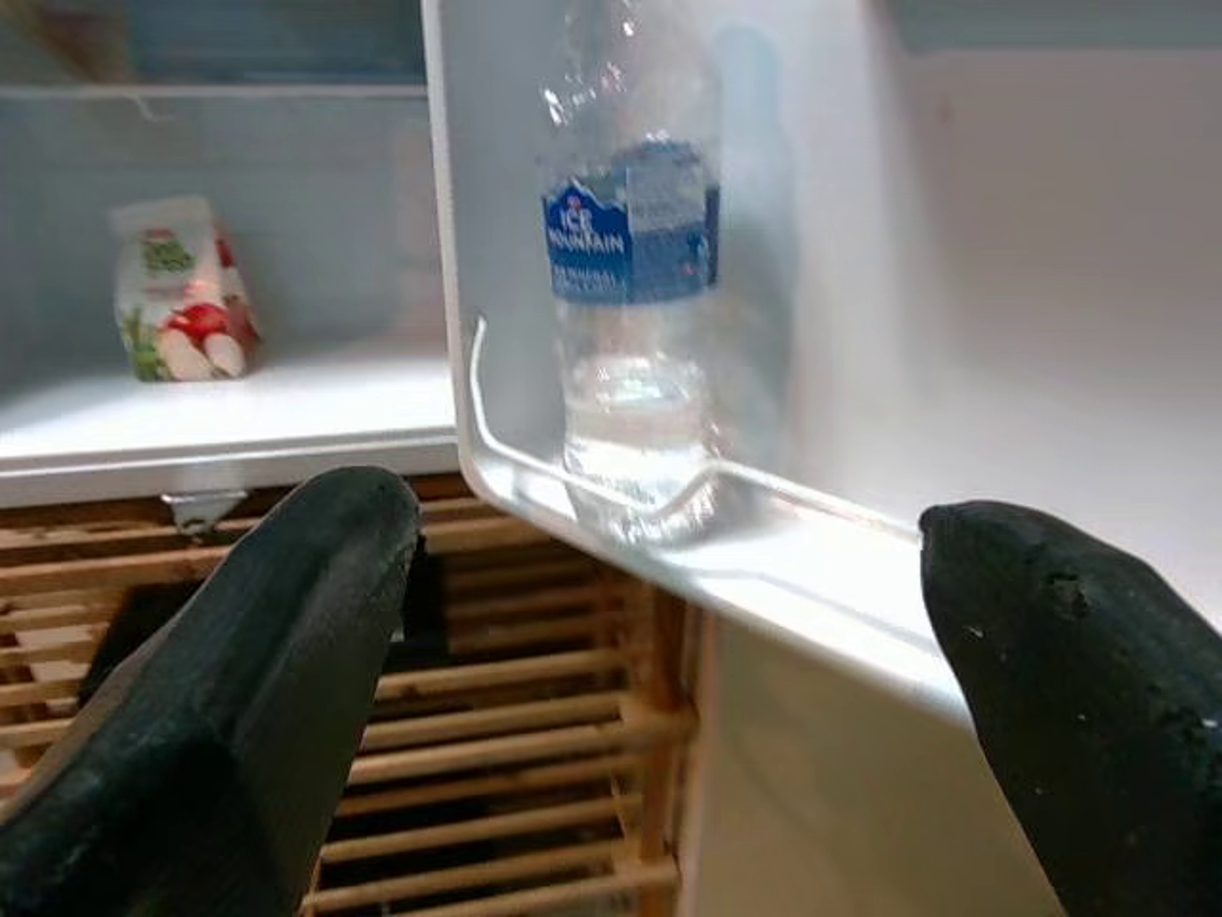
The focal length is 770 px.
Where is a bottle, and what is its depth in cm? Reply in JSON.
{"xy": [631, 151], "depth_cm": 23.8}
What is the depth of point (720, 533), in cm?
29.1
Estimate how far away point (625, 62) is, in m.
0.253
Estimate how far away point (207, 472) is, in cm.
46.6
